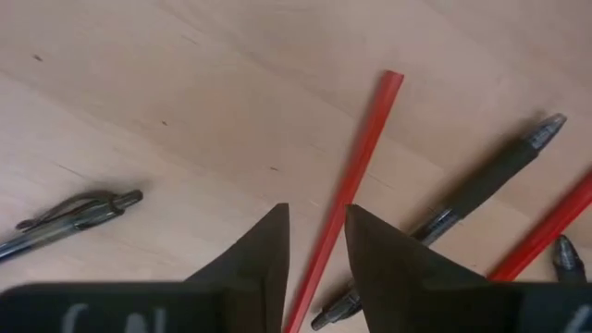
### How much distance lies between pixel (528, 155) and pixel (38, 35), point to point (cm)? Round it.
The distance is about 19 cm.

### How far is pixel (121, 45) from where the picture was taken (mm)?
I'd say 110 mm.

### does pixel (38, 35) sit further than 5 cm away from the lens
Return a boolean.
true

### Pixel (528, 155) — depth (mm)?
124 mm from the camera.

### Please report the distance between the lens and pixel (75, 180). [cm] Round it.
It's 13 cm away.

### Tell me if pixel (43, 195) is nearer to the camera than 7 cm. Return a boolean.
false

